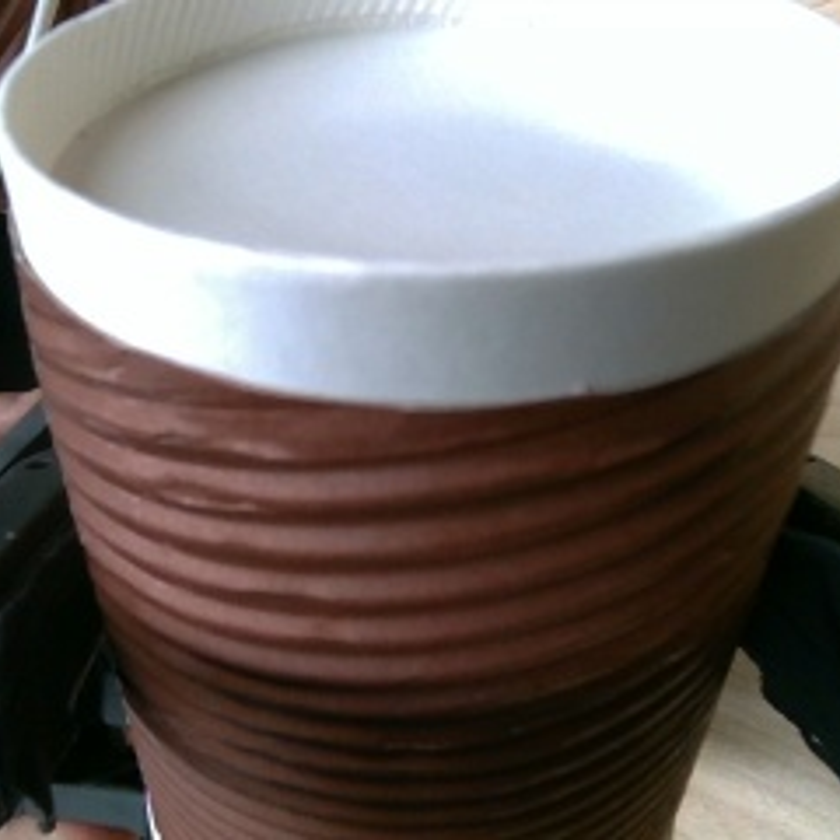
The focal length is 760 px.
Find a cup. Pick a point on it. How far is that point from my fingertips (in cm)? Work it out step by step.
Where the fingertips would meet: at (405, 464), depth: about 11.2 cm
Cup: at (589, 155), depth: about 6.6 cm
Forward = object depth - fingertip depth = 6.6 - 11.2 = -4.6 cm
Right of the fingertips: about 1.3 cm
Down from the fingertips: about -3.0 cm
Distance = sqrt(forward^2 + right^2 + down^2) = sqrt((-4.6)^2 + 1.3^2 + (-3.0)^2) = 5.6 cm
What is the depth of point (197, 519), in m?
0.05
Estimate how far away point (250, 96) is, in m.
0.07
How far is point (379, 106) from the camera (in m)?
0.07
